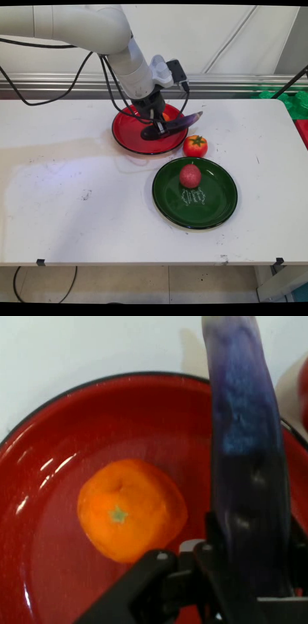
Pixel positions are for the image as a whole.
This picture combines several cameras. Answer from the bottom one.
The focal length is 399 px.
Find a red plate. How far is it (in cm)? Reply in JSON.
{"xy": [37, 531], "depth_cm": 28.7}
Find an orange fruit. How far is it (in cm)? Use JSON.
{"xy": [130, 508], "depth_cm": 23.5}
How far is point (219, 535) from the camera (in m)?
0.153
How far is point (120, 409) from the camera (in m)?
0.272
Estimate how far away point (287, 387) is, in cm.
27.1
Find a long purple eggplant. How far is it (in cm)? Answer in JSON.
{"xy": [245, 452], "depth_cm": 15.9}
